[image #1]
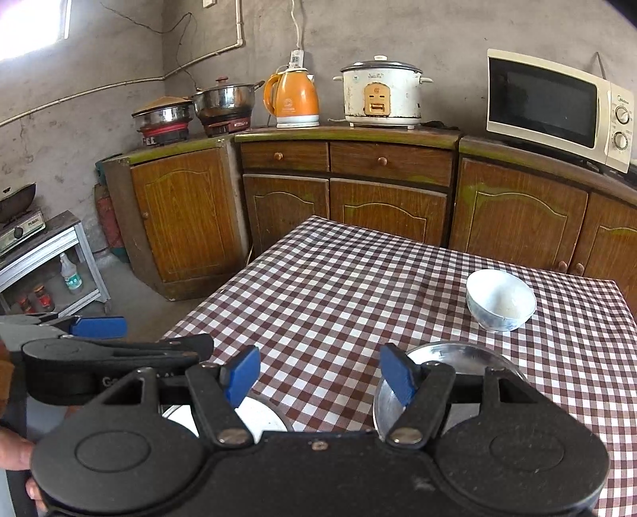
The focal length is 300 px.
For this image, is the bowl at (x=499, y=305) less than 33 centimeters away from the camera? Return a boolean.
false

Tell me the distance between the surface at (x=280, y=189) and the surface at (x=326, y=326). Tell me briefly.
Somewhere around 67.4 centimeters.

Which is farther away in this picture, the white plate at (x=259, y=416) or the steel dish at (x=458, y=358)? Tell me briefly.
The steel dish is further away.

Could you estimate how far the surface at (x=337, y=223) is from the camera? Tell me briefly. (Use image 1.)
About 80.2 centimeters from the camera.

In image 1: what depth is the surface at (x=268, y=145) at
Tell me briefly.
Depth: 94.4 centimeters.

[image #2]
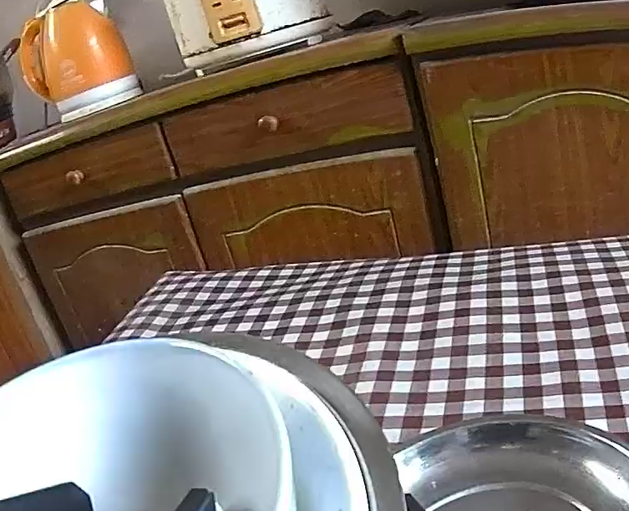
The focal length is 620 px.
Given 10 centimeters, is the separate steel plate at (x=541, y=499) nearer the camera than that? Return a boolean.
false

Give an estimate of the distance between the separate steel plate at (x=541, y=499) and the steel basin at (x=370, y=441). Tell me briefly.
Roughly 27.4 centimeters in a straight line.

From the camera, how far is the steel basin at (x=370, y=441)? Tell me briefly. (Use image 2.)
About 12.5 centimeters from the camera.

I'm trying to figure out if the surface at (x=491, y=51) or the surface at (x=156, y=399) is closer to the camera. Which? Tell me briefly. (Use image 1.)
The surface at (x=156, y=399) is closer to the camera.

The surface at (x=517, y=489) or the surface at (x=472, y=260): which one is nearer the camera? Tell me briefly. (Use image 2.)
That's the surface at (x=517, y=489).

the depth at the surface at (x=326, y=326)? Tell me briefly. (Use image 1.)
Looks like 47.5 centimeters.

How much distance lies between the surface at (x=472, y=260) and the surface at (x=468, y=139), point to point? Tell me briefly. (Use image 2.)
They're about 18.2 centimeters apart.

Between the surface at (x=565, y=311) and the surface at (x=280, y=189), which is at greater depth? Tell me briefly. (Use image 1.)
I think the surface at (x=280, y=189).

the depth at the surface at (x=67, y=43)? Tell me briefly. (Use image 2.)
103.0 centimeters from the camera.

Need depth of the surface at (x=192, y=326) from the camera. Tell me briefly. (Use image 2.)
Estimated at 69.6 centimeters.

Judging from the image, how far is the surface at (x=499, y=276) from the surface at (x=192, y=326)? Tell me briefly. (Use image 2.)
Just about 34.3 centimeters.

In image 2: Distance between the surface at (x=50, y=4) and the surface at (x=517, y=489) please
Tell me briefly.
Best guess: 112.0 centimeters.

